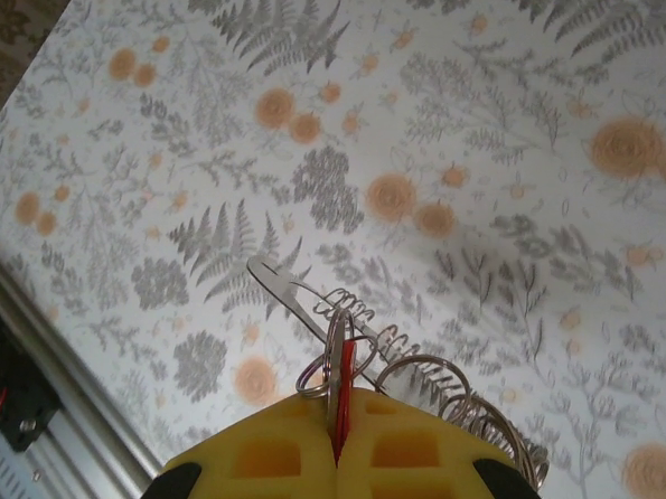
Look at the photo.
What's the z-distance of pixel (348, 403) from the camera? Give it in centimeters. about 8.0 centimeters
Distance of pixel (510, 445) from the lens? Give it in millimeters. about 302 millimeters
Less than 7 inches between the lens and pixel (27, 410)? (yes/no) no
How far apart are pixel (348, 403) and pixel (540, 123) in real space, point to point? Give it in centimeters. about 32.2 centimeters
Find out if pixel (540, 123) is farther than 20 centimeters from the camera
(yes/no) yes
